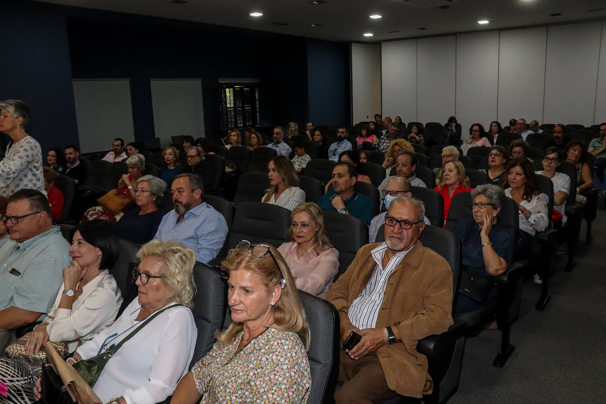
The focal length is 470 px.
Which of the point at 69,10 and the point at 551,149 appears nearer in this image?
the point at 551,149

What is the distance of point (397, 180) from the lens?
3.55 meters

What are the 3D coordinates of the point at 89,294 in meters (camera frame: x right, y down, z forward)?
(-1.04, 0.45, 2.30)

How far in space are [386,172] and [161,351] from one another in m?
3.94

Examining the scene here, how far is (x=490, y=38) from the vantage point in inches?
492

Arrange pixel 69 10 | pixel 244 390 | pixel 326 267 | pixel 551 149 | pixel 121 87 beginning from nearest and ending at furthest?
pixel 244 390, pixel 326 267, pixel 551 149, pixel 69 10, pixel 121 87

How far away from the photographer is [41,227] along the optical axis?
8.78 feet

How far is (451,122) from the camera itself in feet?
39.0

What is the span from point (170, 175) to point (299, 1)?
386 centimetres

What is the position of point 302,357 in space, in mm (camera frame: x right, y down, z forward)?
(-1, 500, 1518)

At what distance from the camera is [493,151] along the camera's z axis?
4.85 meters

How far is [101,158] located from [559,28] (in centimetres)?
1113

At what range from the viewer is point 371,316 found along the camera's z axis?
2.22 m

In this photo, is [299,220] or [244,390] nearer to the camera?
[244,390]

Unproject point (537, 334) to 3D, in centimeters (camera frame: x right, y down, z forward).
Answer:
(161, 91, 325)

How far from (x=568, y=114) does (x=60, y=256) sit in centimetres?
1249

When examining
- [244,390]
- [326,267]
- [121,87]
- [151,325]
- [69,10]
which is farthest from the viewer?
[121,87]

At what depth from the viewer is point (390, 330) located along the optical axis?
2055 millimetres

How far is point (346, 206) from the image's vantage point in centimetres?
386

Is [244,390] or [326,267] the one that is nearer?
[244,390]

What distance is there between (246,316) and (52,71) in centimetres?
724

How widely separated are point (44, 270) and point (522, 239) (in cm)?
296

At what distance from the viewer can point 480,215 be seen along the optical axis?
116 inches
